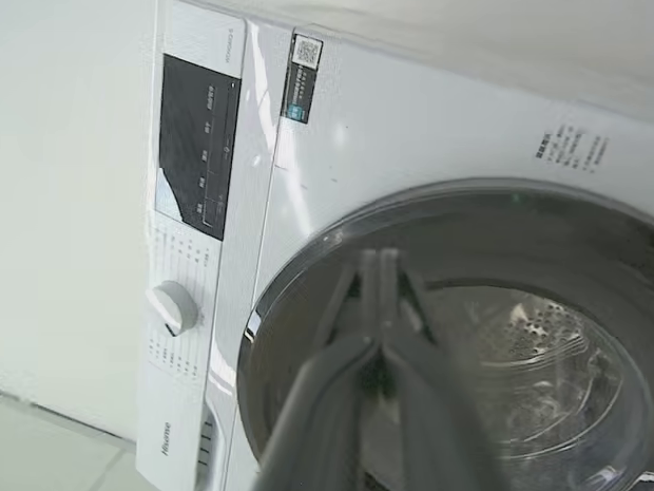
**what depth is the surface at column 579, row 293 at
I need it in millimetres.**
396 millimetres

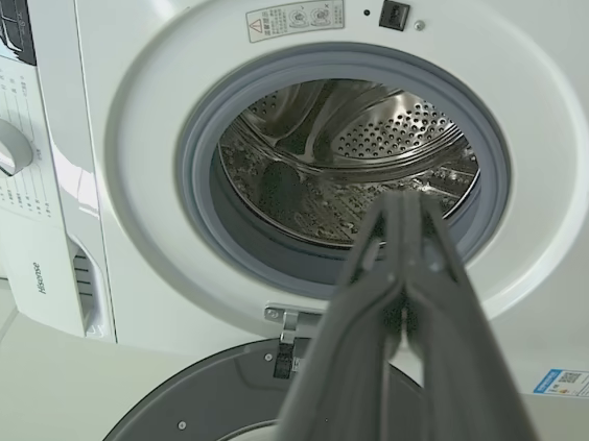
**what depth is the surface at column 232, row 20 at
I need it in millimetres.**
425 millimetres

